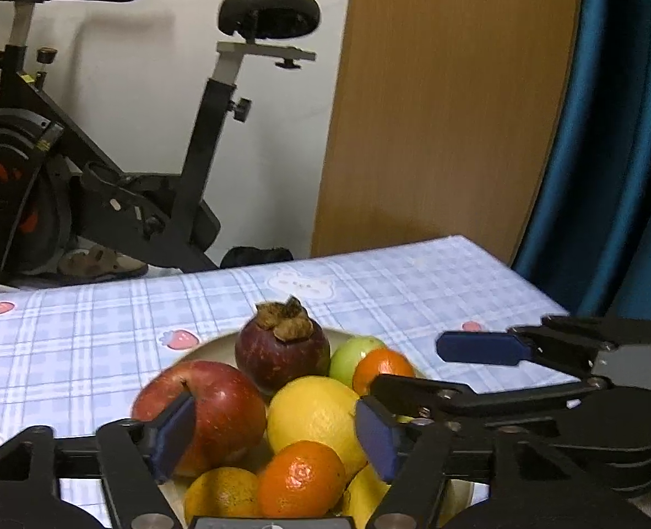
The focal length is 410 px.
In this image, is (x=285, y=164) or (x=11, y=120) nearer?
(x=11, y=120)

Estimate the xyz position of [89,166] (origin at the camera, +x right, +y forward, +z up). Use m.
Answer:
(-0.456, 0.701, 0.206)

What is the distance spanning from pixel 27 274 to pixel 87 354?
1014 mm

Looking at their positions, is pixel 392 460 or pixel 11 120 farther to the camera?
pixel 11 120

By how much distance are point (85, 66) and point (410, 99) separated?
102.8 centimetres

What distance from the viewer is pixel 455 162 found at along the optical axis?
53.8 centimetres

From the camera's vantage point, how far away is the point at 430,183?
55.7 cm

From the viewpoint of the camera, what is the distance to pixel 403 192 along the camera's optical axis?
1.854 ft

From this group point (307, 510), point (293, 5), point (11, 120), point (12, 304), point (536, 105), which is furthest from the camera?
point (11, 120)

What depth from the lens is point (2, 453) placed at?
64 mm

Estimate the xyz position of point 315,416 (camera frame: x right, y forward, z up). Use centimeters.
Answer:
(-0.4, 19.0, -7.3)

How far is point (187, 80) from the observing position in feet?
3.398

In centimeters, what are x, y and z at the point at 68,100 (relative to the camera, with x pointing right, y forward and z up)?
(-77.3, 102.5, 53.8)

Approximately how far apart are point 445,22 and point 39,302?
55.6cm

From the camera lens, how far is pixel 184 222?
0.944 m

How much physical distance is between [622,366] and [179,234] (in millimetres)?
952

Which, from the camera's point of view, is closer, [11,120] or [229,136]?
[11,120]

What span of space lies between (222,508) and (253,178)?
3.627 ft

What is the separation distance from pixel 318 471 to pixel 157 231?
90.9 cm

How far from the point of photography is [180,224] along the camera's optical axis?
94.5 centimetres

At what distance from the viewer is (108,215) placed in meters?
0.945

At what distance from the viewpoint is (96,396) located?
23.4 cm

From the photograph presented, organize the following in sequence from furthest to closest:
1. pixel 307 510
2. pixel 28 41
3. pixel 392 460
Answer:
1. pixel 28 41
2. pixel 307 510
3. pixel 392 460
